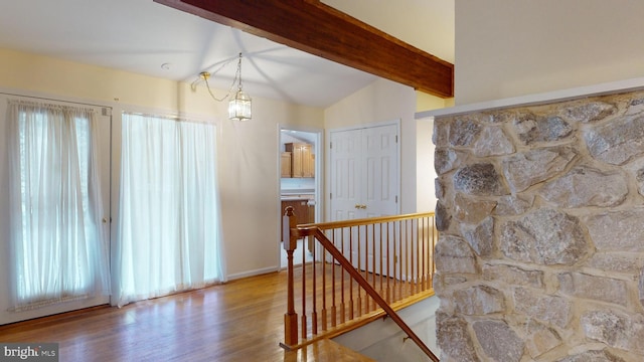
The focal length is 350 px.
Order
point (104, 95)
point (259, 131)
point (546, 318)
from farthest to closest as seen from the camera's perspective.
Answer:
point (259, 131) → point (104, 95) → point (546, 318)

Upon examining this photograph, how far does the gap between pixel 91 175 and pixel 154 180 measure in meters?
0.58

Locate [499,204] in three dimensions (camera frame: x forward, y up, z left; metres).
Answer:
(1.61, -0.11, -0.82)

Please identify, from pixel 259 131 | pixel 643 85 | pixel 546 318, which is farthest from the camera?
pixel 259 131

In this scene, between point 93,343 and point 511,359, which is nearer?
point 511,359

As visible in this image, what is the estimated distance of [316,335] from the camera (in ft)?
9.17

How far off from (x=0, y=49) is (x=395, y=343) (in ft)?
14.5

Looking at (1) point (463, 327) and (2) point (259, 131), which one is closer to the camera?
(1) point (463, 327)

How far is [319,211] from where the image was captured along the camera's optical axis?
540 cm

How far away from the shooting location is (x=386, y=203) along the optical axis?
4625 mm

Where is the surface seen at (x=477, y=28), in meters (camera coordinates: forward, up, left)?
(1.73, 0.76, -0.77)

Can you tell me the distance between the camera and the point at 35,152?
312cm

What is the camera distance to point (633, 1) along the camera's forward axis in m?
1.31

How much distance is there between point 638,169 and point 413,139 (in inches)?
123

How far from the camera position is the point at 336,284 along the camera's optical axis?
4.32 metres

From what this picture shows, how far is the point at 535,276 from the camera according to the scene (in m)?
1.50

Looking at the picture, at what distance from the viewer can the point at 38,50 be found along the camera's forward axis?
309 centimetres

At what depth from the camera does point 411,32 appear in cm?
343

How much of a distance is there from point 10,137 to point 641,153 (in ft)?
13.9

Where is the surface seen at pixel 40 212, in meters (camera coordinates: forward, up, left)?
(3.14, -0.29, 2.53)

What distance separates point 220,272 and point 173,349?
163cm

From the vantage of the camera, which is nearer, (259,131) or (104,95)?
(104,95)

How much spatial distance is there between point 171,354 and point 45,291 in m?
1.56
